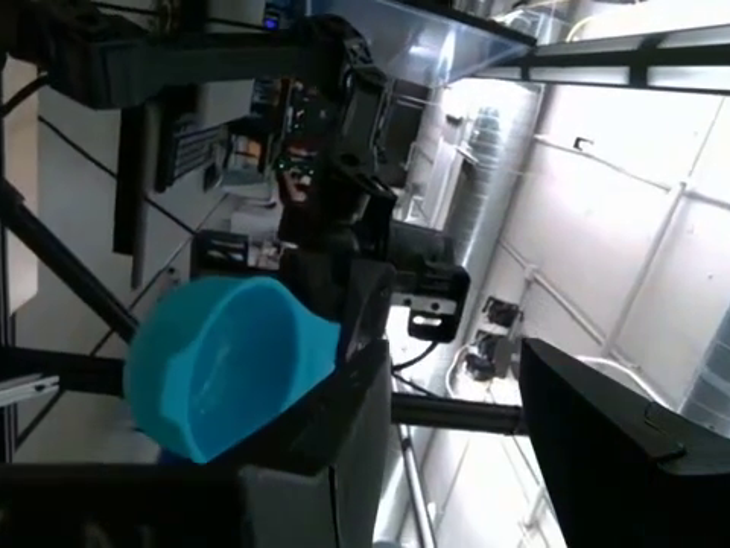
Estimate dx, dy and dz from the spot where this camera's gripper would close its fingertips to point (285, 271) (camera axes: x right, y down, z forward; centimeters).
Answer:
(-6.6, -2.1, 19.0)

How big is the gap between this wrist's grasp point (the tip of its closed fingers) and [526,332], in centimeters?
387.1

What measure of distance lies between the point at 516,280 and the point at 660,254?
5.011 ft

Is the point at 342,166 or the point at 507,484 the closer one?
the point at 342,166

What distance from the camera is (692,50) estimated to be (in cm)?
156.4

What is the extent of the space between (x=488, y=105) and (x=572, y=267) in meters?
1.61

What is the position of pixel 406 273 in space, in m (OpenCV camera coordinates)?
(0.029, -0.001, 0.335)

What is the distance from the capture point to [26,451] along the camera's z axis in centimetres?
265.6

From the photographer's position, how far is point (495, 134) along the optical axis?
4.07 meters

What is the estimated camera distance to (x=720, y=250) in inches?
86.99

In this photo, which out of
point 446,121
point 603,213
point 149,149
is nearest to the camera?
point 149,149

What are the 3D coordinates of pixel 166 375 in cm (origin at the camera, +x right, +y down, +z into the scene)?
(-5.6, 2.9, 14.3)

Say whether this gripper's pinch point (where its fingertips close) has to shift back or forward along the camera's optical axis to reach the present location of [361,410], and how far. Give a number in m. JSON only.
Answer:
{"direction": "back", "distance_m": 0.033}

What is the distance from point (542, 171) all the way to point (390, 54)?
10.145 ft

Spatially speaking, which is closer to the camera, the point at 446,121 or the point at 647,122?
the point at 647,122

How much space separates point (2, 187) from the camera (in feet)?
1.70

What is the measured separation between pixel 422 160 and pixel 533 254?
6.598 ft

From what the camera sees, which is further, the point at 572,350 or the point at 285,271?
the point at 572,350

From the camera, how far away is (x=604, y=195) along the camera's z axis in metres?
3.12

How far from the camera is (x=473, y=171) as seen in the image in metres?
4.27

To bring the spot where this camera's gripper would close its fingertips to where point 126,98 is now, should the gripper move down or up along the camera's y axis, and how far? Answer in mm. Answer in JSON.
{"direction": "up", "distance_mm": 190}

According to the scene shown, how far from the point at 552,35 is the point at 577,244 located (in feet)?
5.52

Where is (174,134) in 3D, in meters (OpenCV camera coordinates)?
(-0.343, -0.252, 0.922)

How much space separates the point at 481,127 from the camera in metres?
4.17

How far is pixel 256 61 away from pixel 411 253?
1.085 ft

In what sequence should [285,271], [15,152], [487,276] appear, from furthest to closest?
1. [487,276]
2. [15,152]
3. [285,271]

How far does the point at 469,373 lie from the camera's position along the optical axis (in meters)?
3.83
